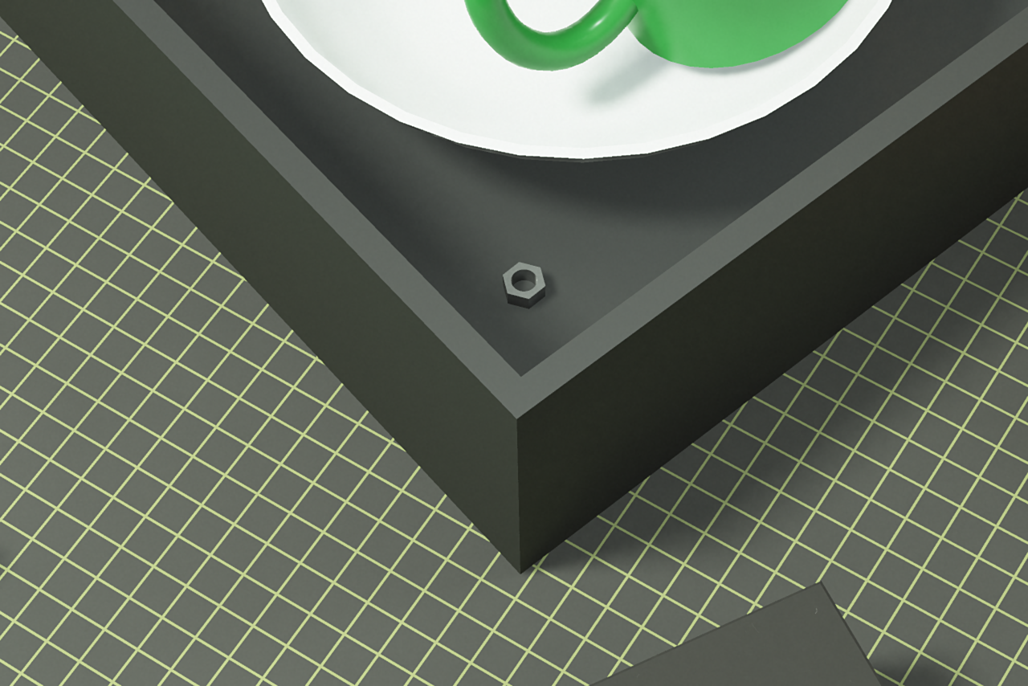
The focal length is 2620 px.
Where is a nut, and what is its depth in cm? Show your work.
Position in the image: (524, 275)
Edge pixels: (518, 263), (529, 307)
Apparent size = sqrt((529 - 518)^2 + (307 - 263)^2) = 45 px
Actual size: about 1.2 cm
Depth = focal length * actual size / apparent size = 2620 * 1.2 / 45 = 69.9 cm
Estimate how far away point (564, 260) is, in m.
0.658
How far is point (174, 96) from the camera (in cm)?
61.6
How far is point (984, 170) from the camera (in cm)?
64.1
